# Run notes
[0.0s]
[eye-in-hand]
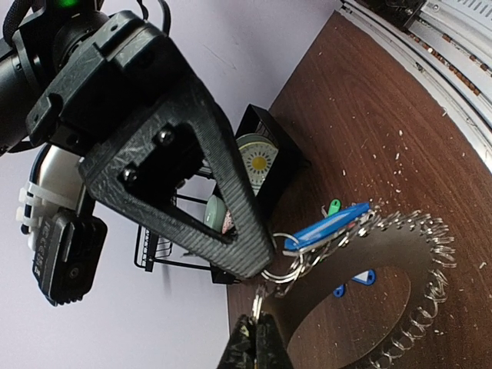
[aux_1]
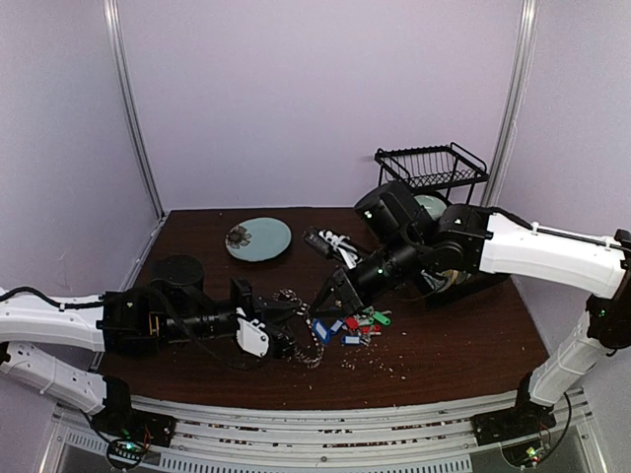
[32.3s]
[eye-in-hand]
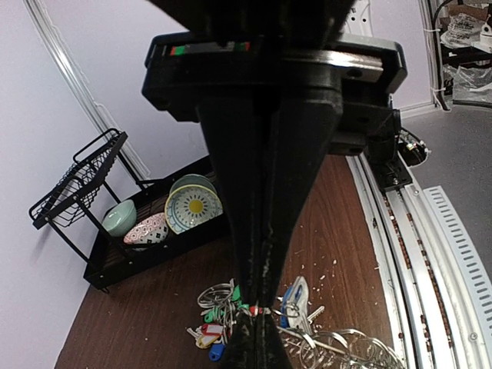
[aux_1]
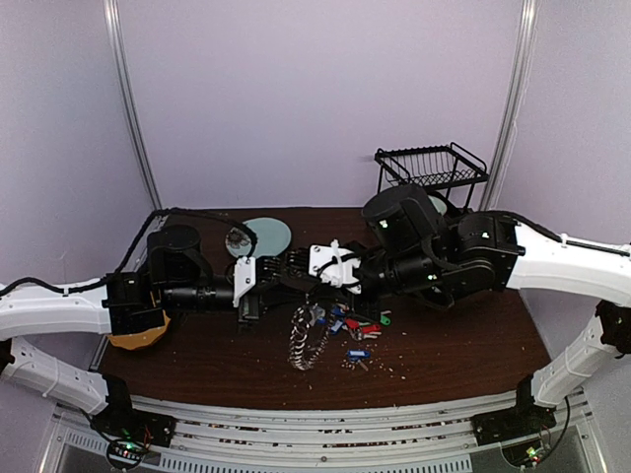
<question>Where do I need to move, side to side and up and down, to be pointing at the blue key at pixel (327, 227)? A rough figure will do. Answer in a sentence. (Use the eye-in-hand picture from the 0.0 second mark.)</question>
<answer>You'd go 3 cm to the right and 3 cm up.</answer>
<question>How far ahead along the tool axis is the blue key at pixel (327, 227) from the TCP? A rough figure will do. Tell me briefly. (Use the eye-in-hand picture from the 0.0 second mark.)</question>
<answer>Roughly 2 cm.</answer>
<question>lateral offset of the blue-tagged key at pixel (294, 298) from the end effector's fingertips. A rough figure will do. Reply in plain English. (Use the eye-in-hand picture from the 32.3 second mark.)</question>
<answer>For the blue-tagged key at pixel (294, 298): 6 cm to the right.</answer>
